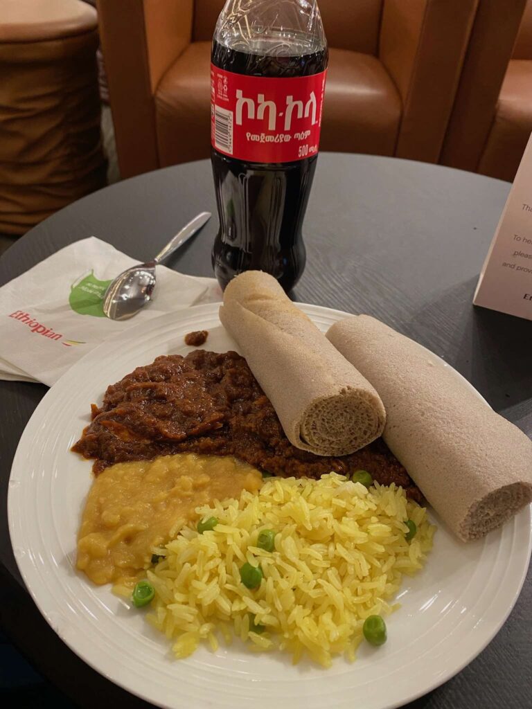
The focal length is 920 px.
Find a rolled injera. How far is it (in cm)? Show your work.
Position in the image: (300, 370)
Edge pixels: (231, 281), (360, 446)
Span in the image = √((360 - 231)² + (446 - 281)²) = 209 px
Real span ≈ 10.6 cm
Depth = focal length × real span / span in the image = 920 × 10.6 / 209 = 46.7 cm
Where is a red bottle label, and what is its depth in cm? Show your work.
Position in the image: (266, 116)
Edge pixels: (210, 112), (320, 120)
Span in the image = √((320 - 210)² + (120 - 112)²) = 110 px
Real span ≈ 5.8 cm
Depth = focal length × real span / span in the image = 920 × 5.8 / 110 = 48.5 cm
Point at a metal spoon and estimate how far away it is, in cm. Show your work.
Position in the image: (143, 277)
Edge pixels: (108, 317), (207, 212)
Span in the image = √((207 - 108)² + (317 - 212)²) = 144 px
Real span ≈ 8.9 cm
Depth = focal length × real span / span in the image = 920 × 8.9 / 144 = 56.9 cm
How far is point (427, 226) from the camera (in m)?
0.652
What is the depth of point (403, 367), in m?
0.470
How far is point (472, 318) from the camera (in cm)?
57.2
